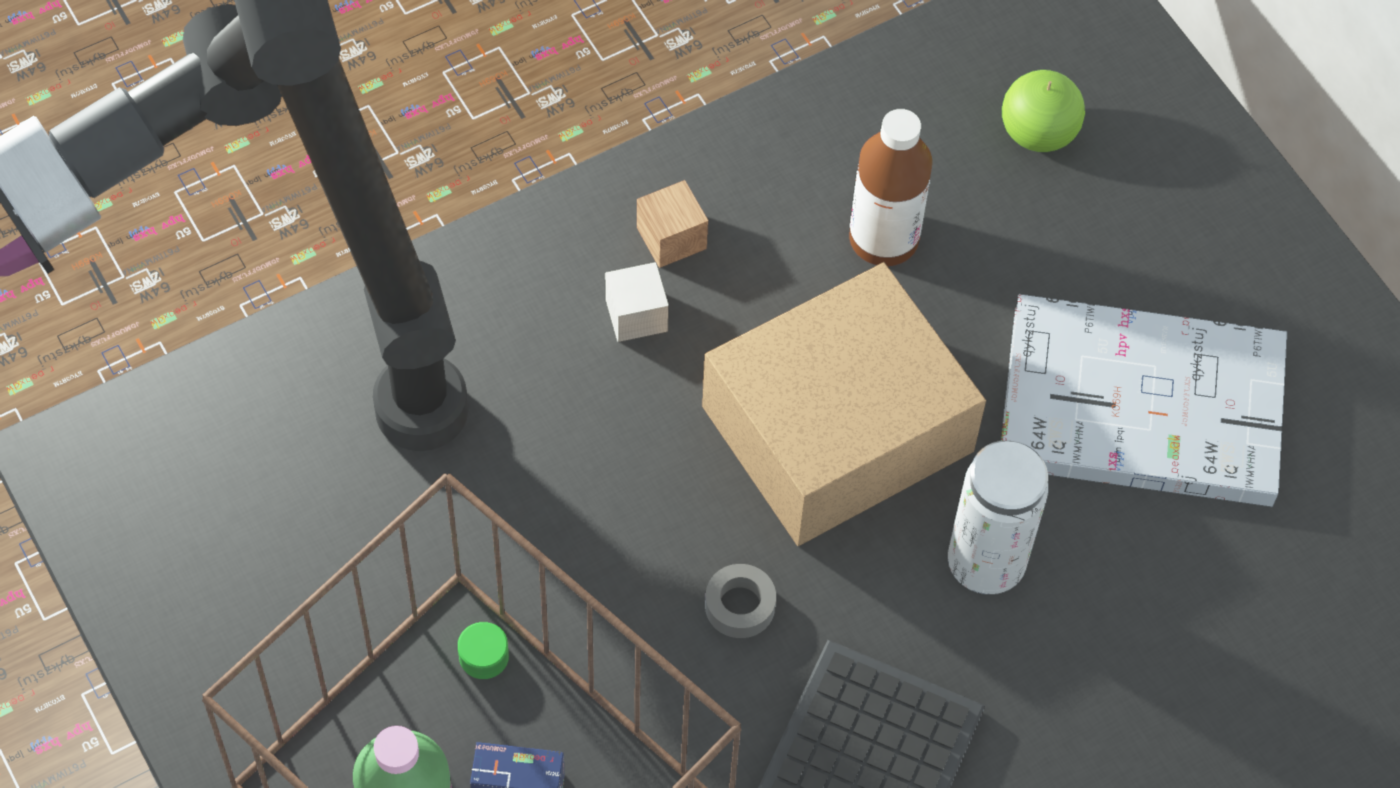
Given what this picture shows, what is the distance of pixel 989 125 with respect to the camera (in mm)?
2408

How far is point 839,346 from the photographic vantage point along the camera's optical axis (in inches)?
86.55

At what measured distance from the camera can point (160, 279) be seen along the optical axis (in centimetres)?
340.7

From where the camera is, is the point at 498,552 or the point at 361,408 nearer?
the point at 498,552

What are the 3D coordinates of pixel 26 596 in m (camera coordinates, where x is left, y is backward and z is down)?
(0.767, -3.199, 0.231)

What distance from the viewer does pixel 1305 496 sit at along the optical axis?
88.28 inches

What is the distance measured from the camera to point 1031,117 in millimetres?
2348

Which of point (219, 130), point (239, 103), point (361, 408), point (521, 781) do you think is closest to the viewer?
point (239, 103)

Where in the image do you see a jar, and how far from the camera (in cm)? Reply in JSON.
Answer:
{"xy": [998, 517], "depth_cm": 207.7}

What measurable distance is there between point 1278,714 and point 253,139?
1.778 metres

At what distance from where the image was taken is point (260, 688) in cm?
214.0

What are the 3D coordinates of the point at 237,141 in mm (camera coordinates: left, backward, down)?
(577, -3507, -315)

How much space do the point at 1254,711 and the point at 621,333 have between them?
1.918 ft

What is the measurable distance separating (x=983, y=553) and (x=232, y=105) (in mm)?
657

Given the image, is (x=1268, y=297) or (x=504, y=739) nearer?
(x=504, y=739)

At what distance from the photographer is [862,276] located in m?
2.230

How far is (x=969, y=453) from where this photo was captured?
2.252 metres

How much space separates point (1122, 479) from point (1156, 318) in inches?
5.78
